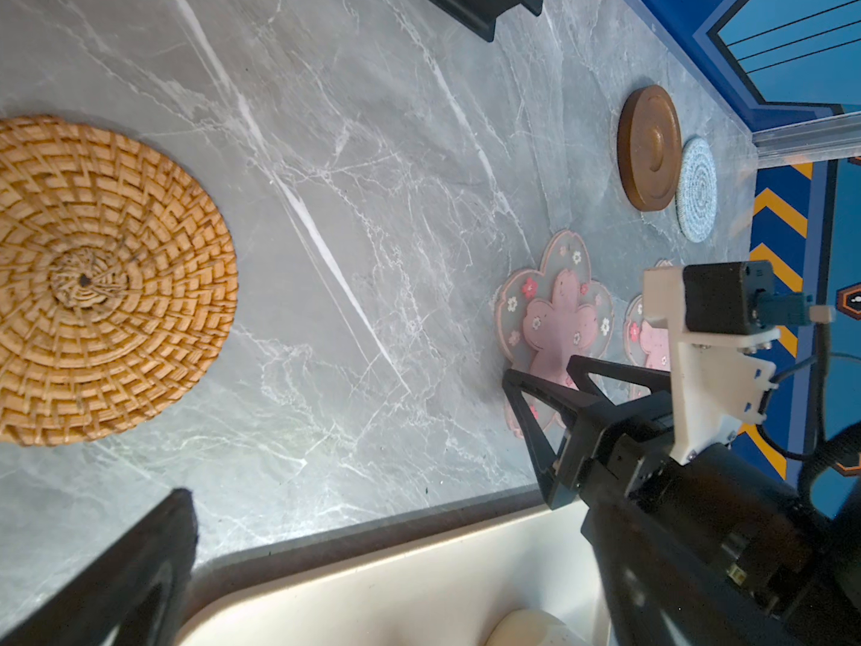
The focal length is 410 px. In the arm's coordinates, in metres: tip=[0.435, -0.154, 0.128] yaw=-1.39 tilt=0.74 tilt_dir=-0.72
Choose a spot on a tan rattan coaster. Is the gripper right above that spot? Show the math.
Tan rattan coaster: pixel (41, 278)
Going straight down, the gripper lands at: (246, 392)
Gap right in the picture: about -0.070 m
Gap up in the picture: about 0.050 m
Picture right, in the arm's axes = (cos(yaw), sin(yaw)) = (cos(-1.39), sin(-1.39)) = (0.180, -0.984)
Picture up, in the arm's axes = (-sin(yaw), cos(yaw)) = (0.984, 0.180)
Move = gap right * picture right + gap up * picture up = -0.070 * (0.180, -0.984) + 0.050 * (0.984, 0.180) = (0.037, 0.078) m
Goal = tip + move = (0.435, -0.154) + (0.037, 0.078) = (0.472, -0.076) m
Distance to move = sqrt(0.037^2 + 0.078^2) = 0.086 m
Lined up (within 0.02 m)? 0.086 >= 0.02, so no
